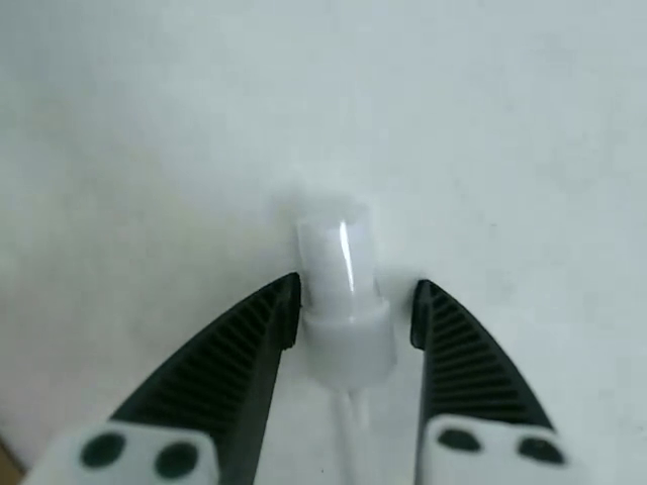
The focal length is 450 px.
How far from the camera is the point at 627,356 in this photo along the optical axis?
0.12m

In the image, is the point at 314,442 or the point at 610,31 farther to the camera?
the point at 314,442

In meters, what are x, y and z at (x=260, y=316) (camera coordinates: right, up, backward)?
(-0.018, -0.018, -0.111)

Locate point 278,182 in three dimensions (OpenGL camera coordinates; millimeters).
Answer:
(-14, 16, -117)

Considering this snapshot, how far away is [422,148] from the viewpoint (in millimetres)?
111

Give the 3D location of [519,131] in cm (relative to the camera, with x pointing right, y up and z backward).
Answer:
(4.4, 2.6, -10.9)

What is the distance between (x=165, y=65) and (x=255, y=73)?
2.2 cm

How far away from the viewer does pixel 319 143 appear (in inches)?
4.44

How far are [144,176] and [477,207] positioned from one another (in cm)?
8.6

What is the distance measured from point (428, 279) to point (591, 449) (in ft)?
0.23

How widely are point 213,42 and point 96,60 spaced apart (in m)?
0.03

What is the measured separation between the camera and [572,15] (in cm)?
10.3

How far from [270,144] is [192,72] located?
2.5 centimetres

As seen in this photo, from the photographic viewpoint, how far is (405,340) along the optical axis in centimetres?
12.8

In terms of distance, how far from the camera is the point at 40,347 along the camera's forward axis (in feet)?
0.44

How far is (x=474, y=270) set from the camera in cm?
11.9

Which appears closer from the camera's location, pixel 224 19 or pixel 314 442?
pixel 224 19

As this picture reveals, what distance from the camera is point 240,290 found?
0.12 metres

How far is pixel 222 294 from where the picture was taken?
0.412 ft

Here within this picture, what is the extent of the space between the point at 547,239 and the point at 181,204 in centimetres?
9.5
